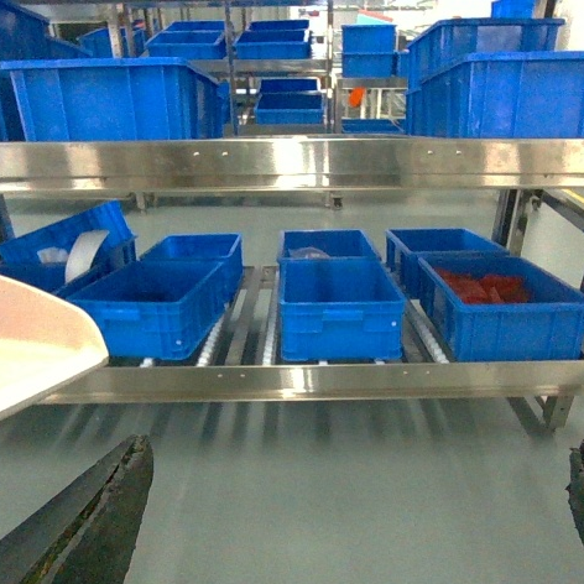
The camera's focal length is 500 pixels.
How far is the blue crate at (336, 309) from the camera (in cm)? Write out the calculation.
Real span ≈ 30.7 cm
Endpoints: (280, 310), (403, 308)
Span in the image = √((403 − 280)² + (310 − 308)²) = 123 px
Depth = focal length × real span ÷ span in the image = 500 × 30.7 ÷ 123 = 124.8 cm
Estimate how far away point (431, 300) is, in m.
1.485
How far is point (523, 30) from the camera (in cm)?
120.3
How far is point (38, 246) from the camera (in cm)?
163.5
